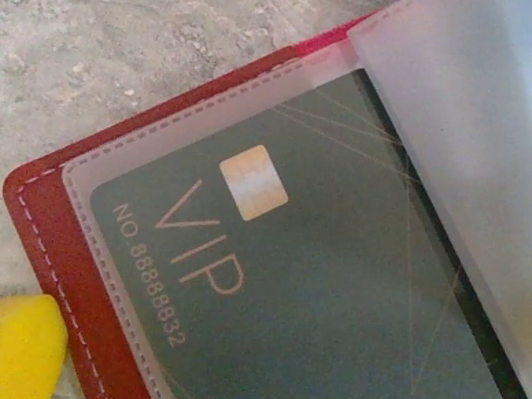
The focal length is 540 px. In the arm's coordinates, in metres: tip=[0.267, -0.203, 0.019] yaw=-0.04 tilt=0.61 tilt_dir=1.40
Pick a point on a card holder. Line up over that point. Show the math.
Card holder: at (48, 233)
Where the gripper would land: (315, 325)
Offset right in the image ~ -0.048 m
Offset up in the image ~ 0.015 m
Image right, in the arm's axes = (cos(yaw), sin(yaw)) = (cos(-0.04), sin(-0.04)) = (0.999, -0.040)
Image up, in the arm's axes = (-sin(yaw), cos(yaw)) = (0.040, 0.999)
Move = offset right * image right + offset up * image up = -0.048 * (0.999, -0.040) + 0.015 * (0.040, 0.999) = (-0.047, 0.017) m
Target = tip + move = (0.267, -0.203) + (-0.047, 0.017) = (0.220, -0.186) m
Distance to move = sqrt((-0.047)**2 + 0.017**2) = 0.050 m
Lined up already (within 0.02 m)? 0.050 >= 0.02, so no
